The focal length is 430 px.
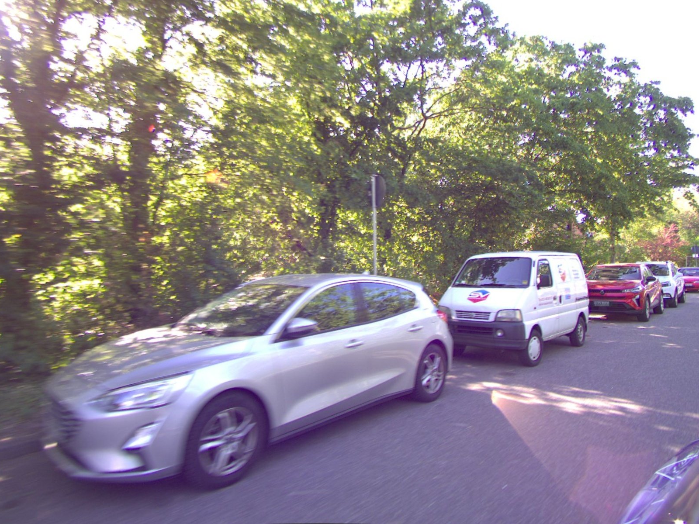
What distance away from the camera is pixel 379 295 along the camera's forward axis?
15.3 feet

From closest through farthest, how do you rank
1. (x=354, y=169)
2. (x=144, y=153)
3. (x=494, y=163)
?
(x=144, y=153)
(x=354, y=169)
(x=494, y=163)

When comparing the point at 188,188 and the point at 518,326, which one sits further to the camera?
the point at 188,188

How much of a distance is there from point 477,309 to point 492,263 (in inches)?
85.5

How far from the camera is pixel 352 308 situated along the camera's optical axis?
4.35 meters

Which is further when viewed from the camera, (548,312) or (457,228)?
(457,228)

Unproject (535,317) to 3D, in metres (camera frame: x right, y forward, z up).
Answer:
(2.83, 6.82, -0.81)

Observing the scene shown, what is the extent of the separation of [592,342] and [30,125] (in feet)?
31.8

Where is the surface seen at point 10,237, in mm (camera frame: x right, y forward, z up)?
(-4203, 5121, 296)

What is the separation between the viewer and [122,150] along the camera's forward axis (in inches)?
241

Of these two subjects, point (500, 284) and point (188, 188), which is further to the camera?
point (188, 188)

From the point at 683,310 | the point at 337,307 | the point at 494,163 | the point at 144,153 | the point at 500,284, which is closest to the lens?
the point at 337,307

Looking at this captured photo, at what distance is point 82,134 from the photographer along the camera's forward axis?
15.9 ft

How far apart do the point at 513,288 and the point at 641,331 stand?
5.16m

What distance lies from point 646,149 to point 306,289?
2279 cm

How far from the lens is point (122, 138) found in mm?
5088

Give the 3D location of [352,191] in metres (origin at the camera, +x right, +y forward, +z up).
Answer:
(0.06, 8.53, 1.34)

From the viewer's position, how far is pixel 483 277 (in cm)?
734

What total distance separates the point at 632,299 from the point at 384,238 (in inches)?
263

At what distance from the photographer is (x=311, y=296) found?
12.4 ft

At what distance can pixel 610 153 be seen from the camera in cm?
1979

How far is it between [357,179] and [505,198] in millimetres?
4866

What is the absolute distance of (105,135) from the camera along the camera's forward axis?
506 cm
